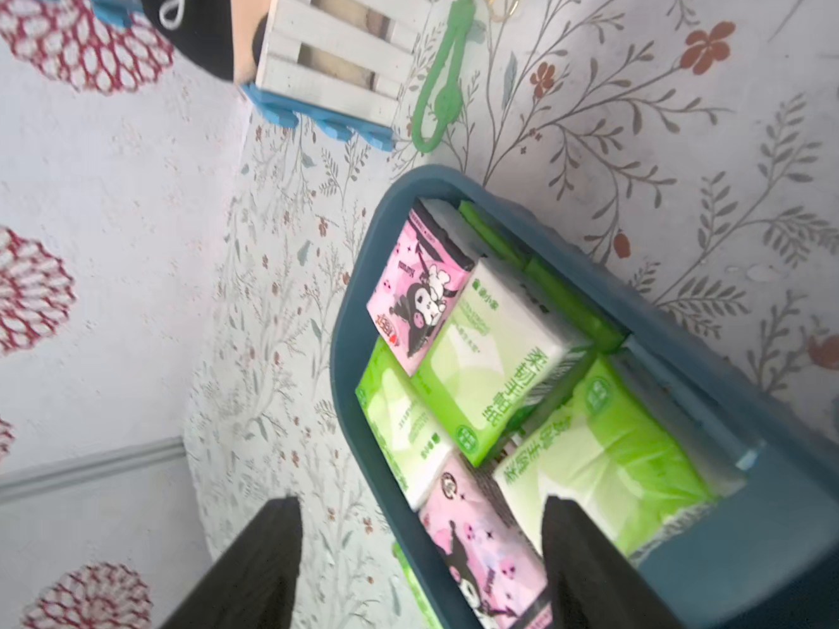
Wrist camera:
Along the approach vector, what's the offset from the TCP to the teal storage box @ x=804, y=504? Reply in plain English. Measured along the approach axis, the fingertips are short of the teal storage box @ x=804, y=504 by 1.5 inches.
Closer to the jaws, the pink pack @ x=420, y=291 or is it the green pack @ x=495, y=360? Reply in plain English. The fingertips lie closer to one of the pink pack @ x=420, y=291 and the green pack @ x=495, y=360: the green pack.
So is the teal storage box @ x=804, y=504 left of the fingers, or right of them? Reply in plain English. Compared with the jaws, the teal storage box @ x=804, y=504 is off to the right.
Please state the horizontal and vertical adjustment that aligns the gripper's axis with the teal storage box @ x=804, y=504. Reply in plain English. The in-plane displacement from the gripper axis to the teal storage box @ x=804, y=504 amounts to 5.2 inches to the right and 1.6 inches down.
